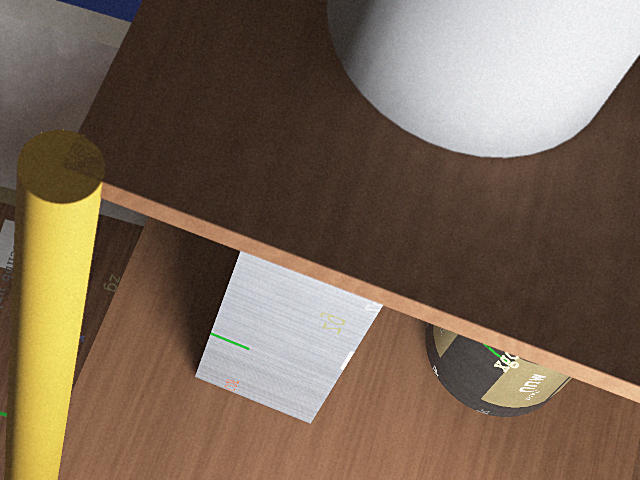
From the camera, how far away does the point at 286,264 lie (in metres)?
0.35

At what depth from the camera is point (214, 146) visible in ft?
1.16

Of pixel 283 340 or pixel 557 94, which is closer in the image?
pixel 557 94

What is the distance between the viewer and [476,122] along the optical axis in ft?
1.17

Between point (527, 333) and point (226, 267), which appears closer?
point (527, 333)

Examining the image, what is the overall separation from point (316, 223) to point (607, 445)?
0.34 m

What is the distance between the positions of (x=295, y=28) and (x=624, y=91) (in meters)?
0.10

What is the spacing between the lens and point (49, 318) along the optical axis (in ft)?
1.30

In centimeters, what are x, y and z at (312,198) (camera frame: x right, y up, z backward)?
(-0.2, 1.1, -35.2)

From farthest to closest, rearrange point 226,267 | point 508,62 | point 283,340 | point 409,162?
point 226,267 > point 283,340 > point 409,162 > point 508,62

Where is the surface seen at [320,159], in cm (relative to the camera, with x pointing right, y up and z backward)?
(0.0, 2.1, -35.8)

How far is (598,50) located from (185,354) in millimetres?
329

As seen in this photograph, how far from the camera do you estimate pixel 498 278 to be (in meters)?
0.35

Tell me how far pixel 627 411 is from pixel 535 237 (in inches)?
12.45

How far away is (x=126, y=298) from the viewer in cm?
62.3

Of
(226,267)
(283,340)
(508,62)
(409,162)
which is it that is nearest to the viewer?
(508,62)

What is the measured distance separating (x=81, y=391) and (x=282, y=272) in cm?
14.1

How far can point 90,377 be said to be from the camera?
60.2cm

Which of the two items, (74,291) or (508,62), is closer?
(508,62)

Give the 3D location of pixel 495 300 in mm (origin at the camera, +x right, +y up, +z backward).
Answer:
(45, -16, -350)

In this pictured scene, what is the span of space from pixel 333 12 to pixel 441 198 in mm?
60

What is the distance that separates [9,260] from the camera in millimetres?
922

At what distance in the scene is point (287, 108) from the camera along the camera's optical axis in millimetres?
363
